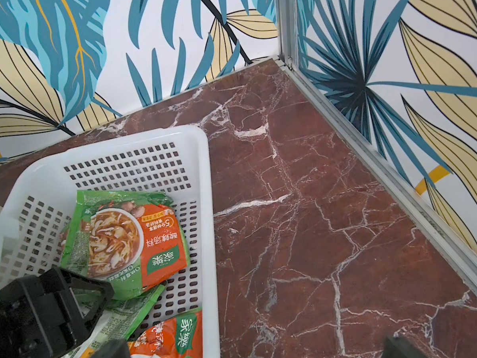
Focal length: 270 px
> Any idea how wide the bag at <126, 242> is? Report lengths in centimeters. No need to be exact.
Close to 16 cm.
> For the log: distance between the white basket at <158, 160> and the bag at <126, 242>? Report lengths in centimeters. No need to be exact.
My estimate is 12 cm.
